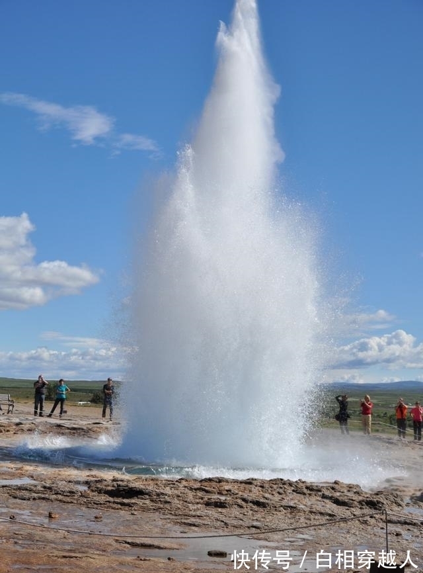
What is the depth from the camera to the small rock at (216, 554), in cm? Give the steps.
Edges: (207, 553), (227, 554)
True size across the line of sight ≈ 21.2 cm
Size in pixels = √((227 − 207)² + (554 − 553)²) = 20 px
Focal length ≈ 730 px
Depth = focal length × true size / size in pixels = 730 × 21.2 / 20 = 773.8 cm
